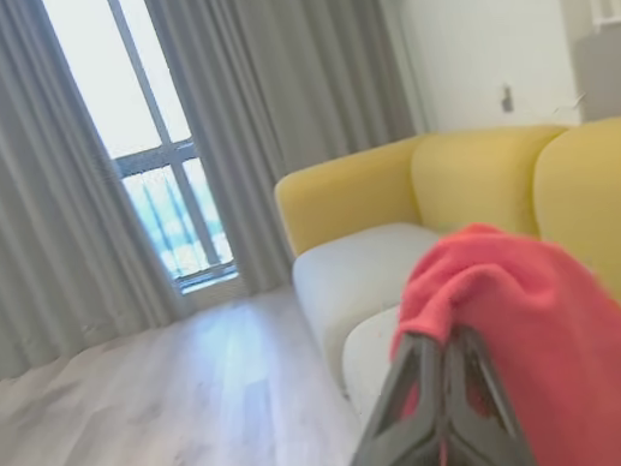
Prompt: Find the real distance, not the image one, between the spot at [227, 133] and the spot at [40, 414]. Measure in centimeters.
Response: 173.6 cm

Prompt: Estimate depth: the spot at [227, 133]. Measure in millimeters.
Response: 3578 mm

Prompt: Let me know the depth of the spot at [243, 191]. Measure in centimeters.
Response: 361.6 cm

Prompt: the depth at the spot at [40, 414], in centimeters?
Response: 275.7 cm

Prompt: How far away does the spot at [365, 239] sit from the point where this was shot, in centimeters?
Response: 238.5 cm

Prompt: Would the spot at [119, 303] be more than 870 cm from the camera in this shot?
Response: No

